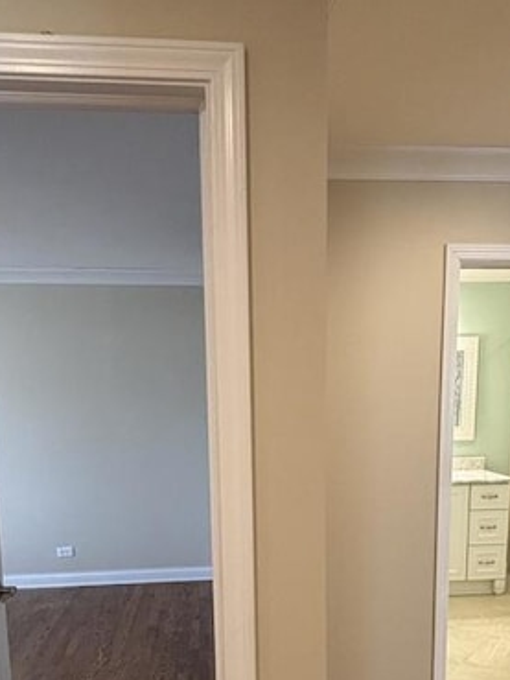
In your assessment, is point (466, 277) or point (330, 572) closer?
point (330, 572)

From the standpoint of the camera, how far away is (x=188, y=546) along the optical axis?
5239 mm

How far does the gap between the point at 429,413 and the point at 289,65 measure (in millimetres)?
1746

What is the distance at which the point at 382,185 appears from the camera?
2.77 metres

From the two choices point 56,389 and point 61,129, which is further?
point 56,389

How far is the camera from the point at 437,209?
2767 mm

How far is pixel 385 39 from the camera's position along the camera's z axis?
195cm

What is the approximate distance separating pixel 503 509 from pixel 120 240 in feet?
10.8

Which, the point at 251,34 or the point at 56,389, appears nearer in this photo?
the point at 251,34

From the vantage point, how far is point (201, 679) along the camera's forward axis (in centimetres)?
322

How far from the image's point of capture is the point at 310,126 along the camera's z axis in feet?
4.11

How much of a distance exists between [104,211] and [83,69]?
265cm

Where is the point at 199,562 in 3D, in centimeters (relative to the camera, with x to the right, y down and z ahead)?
(-47, 191, 524)

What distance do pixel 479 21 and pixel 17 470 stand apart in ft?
14.9

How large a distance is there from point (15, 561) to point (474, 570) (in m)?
3.65

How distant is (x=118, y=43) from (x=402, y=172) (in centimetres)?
173

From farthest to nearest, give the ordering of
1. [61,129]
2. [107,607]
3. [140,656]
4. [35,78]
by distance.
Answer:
[107,607]
[140,656]
[61,129]
[35,78]

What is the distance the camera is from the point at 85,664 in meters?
3.47

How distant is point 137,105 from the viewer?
131 cm

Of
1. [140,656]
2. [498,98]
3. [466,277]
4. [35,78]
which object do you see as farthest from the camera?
[466,277]

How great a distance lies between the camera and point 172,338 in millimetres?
5378

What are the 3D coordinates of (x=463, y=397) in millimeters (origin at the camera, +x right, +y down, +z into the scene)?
(1675, 502, 5214)

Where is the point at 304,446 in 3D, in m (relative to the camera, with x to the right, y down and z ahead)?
(0.09, 0.21, 1.19)
